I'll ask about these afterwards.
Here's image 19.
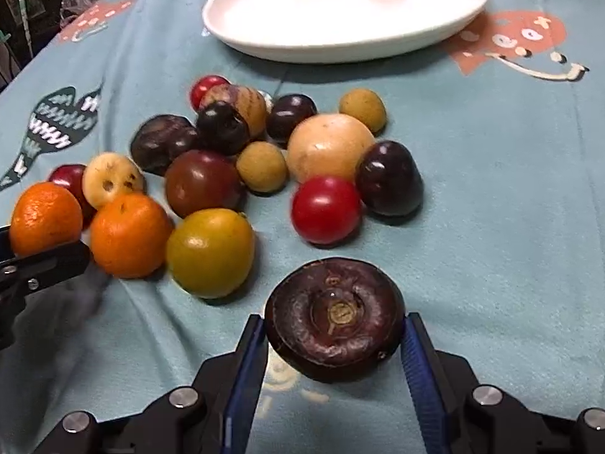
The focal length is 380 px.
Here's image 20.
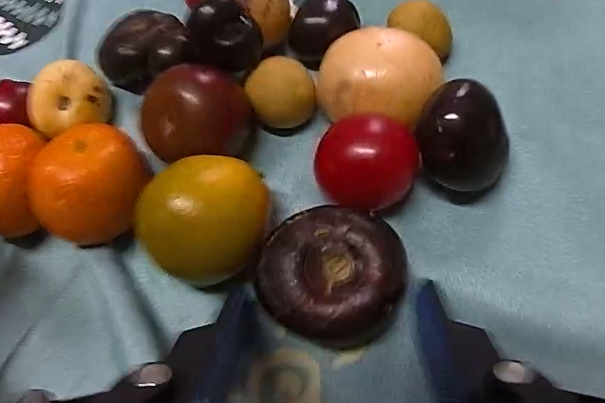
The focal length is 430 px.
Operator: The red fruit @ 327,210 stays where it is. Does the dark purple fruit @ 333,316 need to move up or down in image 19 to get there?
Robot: Up.
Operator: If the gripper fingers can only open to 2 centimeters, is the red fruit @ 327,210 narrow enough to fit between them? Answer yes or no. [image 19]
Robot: No.
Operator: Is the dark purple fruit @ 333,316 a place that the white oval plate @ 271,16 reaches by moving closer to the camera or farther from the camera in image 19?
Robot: Closer.
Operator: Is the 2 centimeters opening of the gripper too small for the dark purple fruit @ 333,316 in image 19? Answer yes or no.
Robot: Yes.
